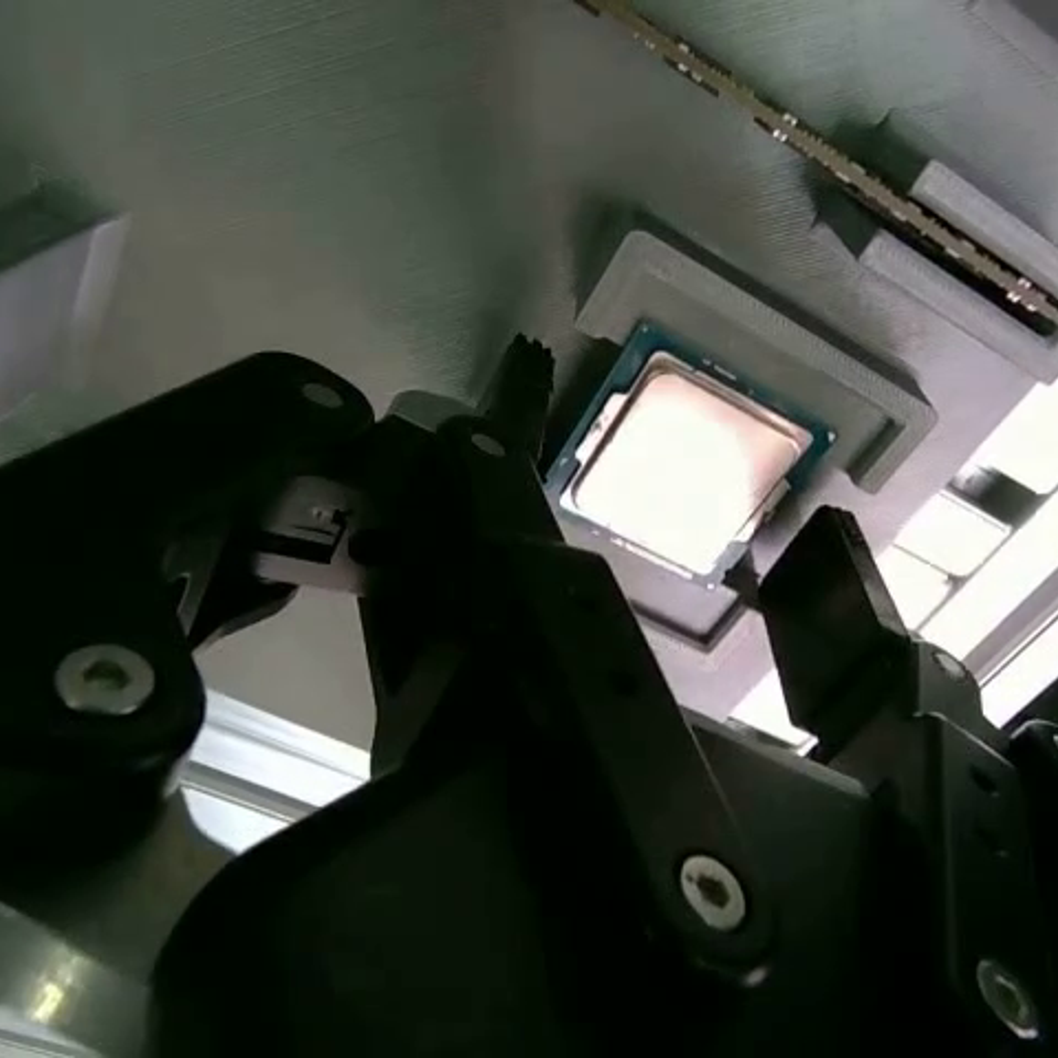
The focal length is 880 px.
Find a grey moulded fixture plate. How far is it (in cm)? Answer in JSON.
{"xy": [673, 287], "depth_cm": 12.7}
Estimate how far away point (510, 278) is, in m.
0.140
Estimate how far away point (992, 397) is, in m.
0.148
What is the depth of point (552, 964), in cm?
6.1
